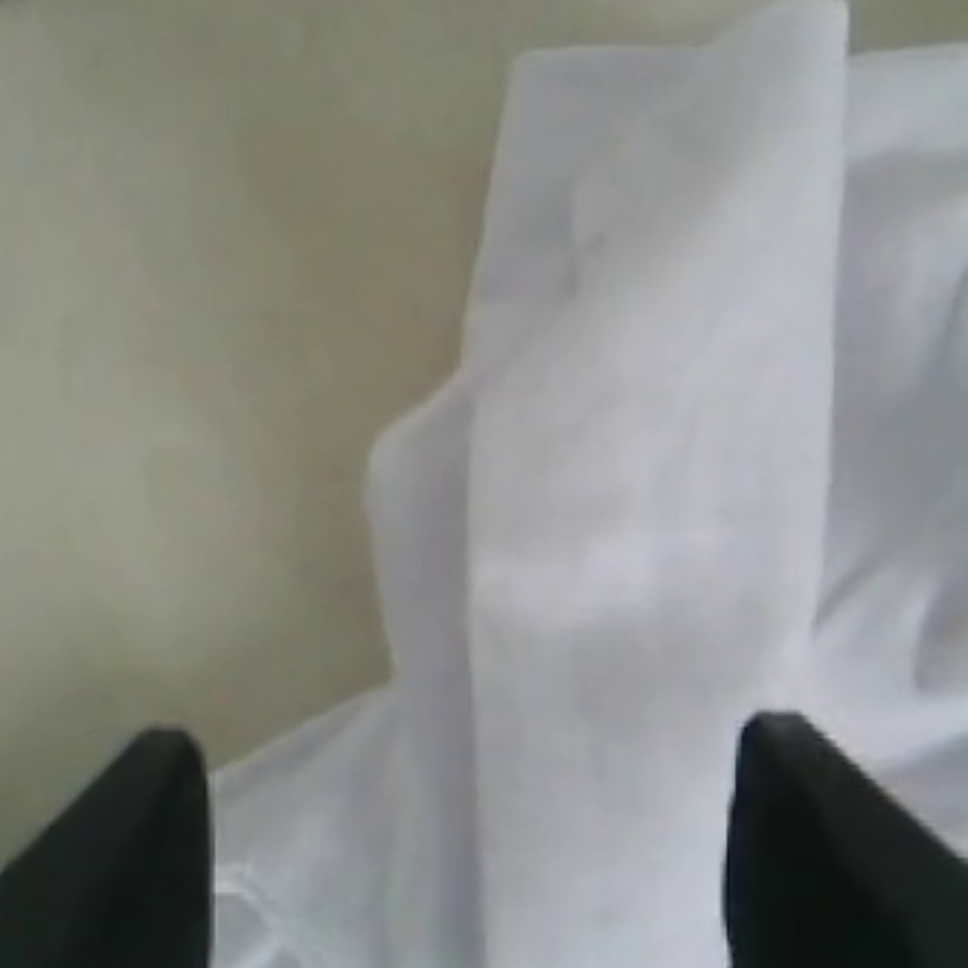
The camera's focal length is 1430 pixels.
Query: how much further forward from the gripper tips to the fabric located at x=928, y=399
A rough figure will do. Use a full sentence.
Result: Measured along the approach axis, the fingertips are short of the fabric located at x=928, y=399 by 84 mm.
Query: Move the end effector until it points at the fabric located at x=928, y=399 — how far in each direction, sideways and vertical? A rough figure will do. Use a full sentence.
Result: To center the fabric located at x=928, y=399 on the tool axis, the gripper moves 63 mm to the right and 10 mm up.
